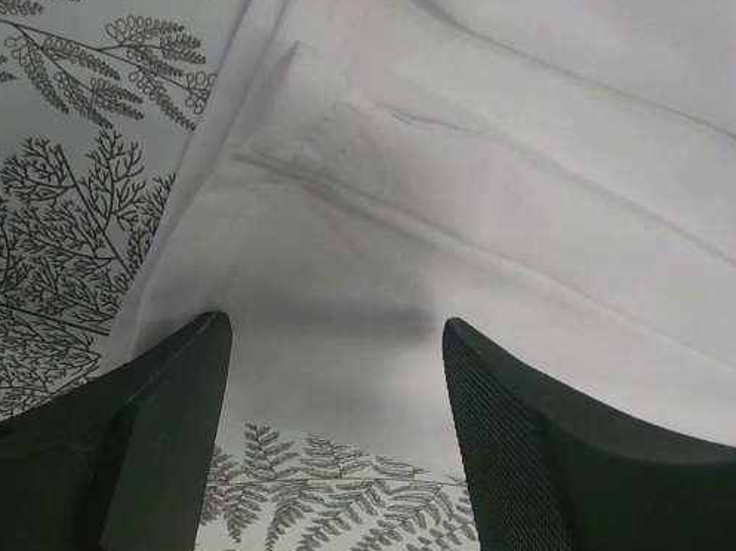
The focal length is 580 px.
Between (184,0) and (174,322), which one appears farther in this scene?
(174,322)

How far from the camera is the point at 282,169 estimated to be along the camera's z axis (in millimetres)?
137

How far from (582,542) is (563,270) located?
0.11 metres

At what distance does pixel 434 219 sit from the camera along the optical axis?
150 mm

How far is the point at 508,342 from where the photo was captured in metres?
0.18

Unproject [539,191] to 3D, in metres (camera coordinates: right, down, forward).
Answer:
(0.045, -0.022, 0.155)

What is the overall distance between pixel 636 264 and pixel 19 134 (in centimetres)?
16.5

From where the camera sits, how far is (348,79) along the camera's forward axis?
0.13m

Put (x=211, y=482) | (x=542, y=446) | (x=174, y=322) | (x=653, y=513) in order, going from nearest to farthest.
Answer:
1. (x=653, y=513)
2. (x=542, y=446)
3. (x=174, y=322)
4. (x=211, y=482)

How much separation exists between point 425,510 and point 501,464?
119 mm

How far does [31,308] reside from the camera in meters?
0.14

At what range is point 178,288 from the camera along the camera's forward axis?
146mm

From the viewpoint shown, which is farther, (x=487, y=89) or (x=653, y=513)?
(x=487, y=89)

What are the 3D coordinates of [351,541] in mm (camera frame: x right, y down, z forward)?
(-6, 93, 205)

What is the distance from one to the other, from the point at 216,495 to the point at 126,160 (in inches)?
4.31

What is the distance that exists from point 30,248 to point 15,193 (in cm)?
1.4

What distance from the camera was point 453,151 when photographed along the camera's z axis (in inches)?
5.67

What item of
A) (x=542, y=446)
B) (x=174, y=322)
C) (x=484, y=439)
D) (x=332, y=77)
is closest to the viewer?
(x=542, y=446)

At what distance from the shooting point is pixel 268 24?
0.12 m

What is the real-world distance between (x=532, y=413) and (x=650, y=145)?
0.10 metres

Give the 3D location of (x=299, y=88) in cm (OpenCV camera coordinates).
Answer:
(-1.5, -4.2, 12.7)

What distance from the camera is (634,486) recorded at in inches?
2.17

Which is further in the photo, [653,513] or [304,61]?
[304,61]
